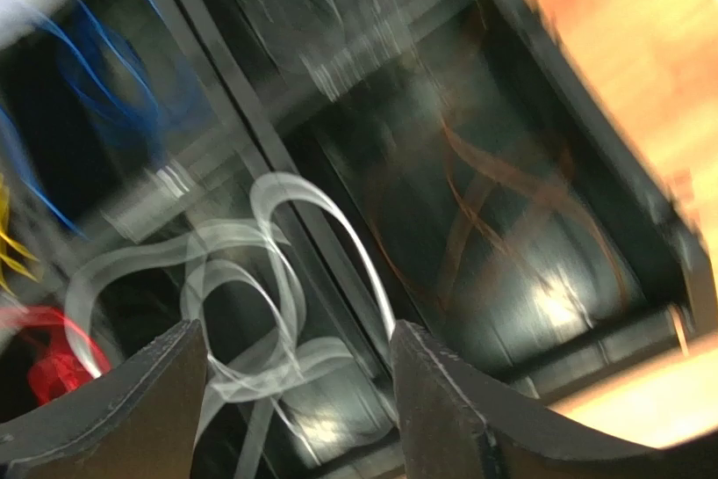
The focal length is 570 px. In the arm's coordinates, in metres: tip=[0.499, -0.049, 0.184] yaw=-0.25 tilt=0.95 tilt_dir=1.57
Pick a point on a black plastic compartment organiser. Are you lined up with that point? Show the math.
Black plastic compartment organiser: pixel (389, 88)
Going straight down, the gripper lands at: (369, 316)
Error right in the image ≈ -0.001 m
Error up in the image ≈ 0.111 m
Image right, in the arm's axes = (cos(yaw), sin(yaw)) = (cos(-0.25), sin(-0.25)) = (0.969, -0.247)
Image up, in the arm's axes = (-sin(yaw), cos(yaw)) = (0.247, 0.969)
Move = error right × image right + error up × image up = -0.001 × (0.969, -0.247) + 0.111 × (0.247, 0.969) = (0.026, 0.108) m
Goal = tip + move = (0.499, -0.049) + (0.026, 0.108) = (0.525, 0.059) m
Length of the move = √(0.026² + 0.108²) = 0.111 m
Lined up (within 0.02 m)? 0.111 ≥ 0.02, so no
